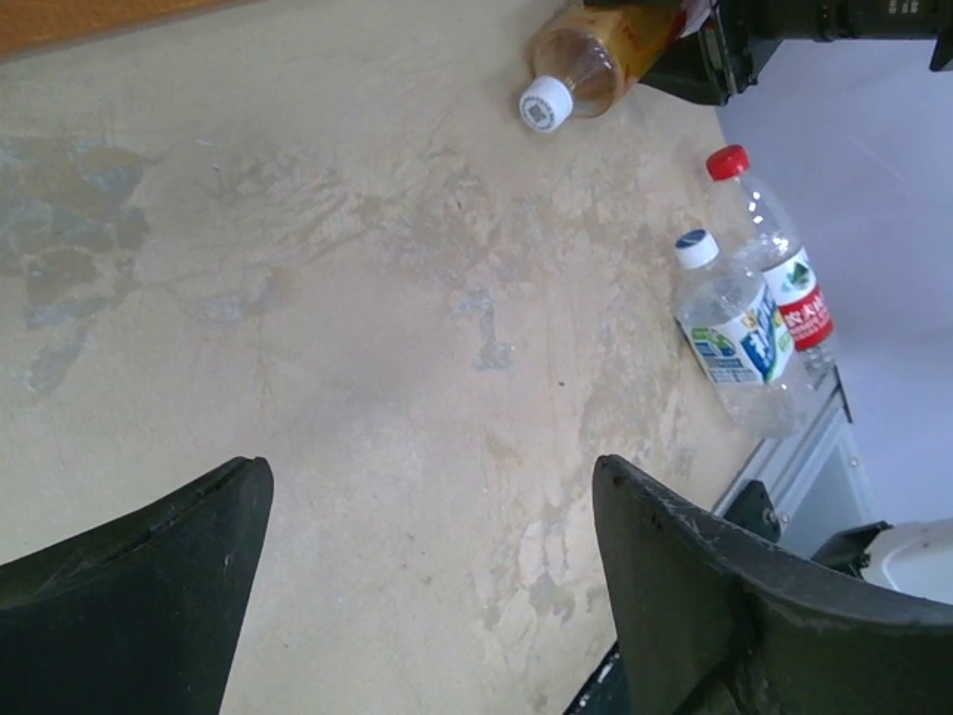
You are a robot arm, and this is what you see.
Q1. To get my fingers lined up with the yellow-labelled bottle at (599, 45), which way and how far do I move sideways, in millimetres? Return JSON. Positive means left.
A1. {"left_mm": -92}

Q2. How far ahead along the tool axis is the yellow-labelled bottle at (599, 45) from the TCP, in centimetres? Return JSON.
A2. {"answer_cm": 32.7}

